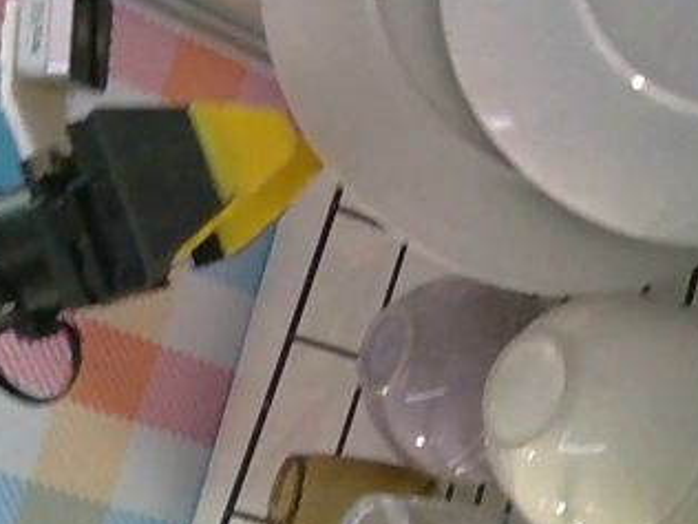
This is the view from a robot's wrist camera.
At what distance from the camera does the point at x=442, y=405 appear? Use m. Leave out the unit.
0.435
Say how far the point at x=330, y=443 is from the point at x=252, y=502. Use m. Leave out the unit.
0.123
Check if the point at x=252, y=502 is closer to camera than the point at x=464, y=131.
no
How far off is the point at x=151, y=346 from whoever took this picture? Use m. Leave out the unit.
0.908
How far would I have to move to get from the point at x=442, y=405 to the point at x=151, y=346 in a straight line? Use m. Leave out the unit.
0.538
